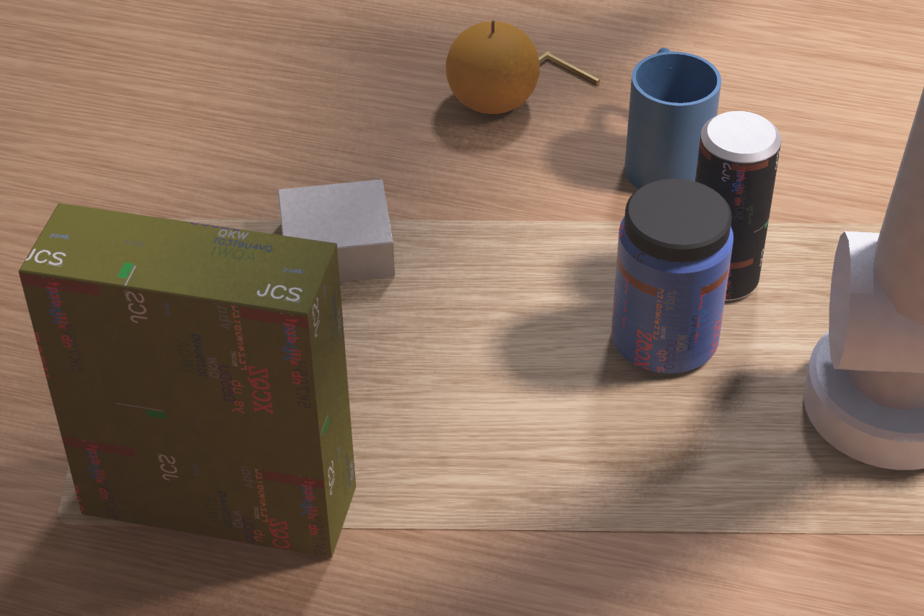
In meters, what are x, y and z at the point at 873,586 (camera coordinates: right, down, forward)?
(0.249, 0.168, 1.030)

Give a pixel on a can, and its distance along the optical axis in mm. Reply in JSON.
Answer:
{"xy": [743, 185], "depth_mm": 1125}

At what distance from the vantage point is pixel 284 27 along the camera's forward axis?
144.6cm

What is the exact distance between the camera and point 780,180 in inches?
51.15

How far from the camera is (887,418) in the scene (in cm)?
107.9

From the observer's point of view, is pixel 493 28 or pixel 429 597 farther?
pixel 493 28

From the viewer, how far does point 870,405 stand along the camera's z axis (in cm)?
108.6

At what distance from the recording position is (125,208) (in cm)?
128.2

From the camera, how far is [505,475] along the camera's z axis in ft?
3.58

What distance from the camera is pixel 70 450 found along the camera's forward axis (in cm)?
102.7

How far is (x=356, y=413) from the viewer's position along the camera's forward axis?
113.2 centimetres

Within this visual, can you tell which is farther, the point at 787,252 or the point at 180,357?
the point at 787,252

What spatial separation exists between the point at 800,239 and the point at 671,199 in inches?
7.34

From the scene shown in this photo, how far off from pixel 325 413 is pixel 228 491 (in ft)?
0.31

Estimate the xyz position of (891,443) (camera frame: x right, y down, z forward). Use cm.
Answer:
(27.0, 8.6, 107.3)

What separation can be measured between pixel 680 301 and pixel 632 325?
4.5 centimetres

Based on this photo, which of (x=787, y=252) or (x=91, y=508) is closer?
(x=91, y=508)

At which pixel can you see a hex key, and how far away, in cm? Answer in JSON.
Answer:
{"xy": [569, 68], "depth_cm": 139.6}

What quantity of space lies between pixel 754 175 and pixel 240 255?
371 mm
